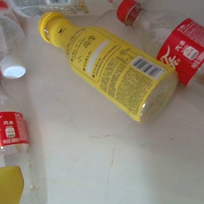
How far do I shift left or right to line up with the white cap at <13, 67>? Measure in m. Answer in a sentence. Lining my fingers up with the white cap at <13, 67> takes a sideways move of 0.147 metres left.
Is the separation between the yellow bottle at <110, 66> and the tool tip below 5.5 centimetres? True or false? False
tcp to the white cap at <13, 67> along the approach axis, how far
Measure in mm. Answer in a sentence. The approach-axis offset between the TCP and the white cap at <13, 67> is 202 millimetres.
